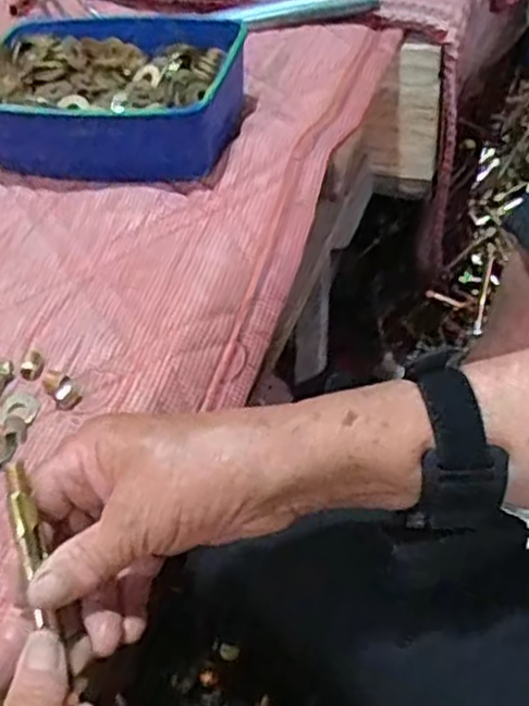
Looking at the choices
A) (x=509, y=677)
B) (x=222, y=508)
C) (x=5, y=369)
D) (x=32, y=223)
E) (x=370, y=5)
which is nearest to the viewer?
(x=222, y=508)

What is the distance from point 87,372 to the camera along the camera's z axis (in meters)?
0.464

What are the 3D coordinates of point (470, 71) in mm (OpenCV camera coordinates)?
(327, -444, 1246)

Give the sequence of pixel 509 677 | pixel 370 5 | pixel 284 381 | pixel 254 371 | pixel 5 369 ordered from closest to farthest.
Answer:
pixel 509 677
pixel 5 369
pixel 254 371
pixel 370 5
pixel 284 381

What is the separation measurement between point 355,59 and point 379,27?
0.057 metres

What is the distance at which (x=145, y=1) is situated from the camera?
32.06 inches

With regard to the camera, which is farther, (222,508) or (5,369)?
(5,369)

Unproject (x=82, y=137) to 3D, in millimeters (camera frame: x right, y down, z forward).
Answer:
(-131, -154, 576)

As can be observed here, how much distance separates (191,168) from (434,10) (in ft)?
1.151

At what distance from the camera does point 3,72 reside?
0.626m

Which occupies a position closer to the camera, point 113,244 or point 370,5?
point 113,244

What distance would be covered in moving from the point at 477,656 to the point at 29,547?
0.217 metres

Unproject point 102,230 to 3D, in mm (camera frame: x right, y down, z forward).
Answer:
(-113, -85, 554)

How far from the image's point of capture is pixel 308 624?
0.390 m

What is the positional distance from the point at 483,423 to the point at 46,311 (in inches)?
11.89

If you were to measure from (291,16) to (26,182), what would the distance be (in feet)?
0.985

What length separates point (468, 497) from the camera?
0.322 metres

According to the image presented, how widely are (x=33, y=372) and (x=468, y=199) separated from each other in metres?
0.802

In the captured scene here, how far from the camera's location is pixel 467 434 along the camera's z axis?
0.315m

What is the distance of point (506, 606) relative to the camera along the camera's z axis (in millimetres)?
377

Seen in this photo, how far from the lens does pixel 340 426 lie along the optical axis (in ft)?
1.033

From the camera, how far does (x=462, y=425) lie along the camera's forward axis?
31.5 cm
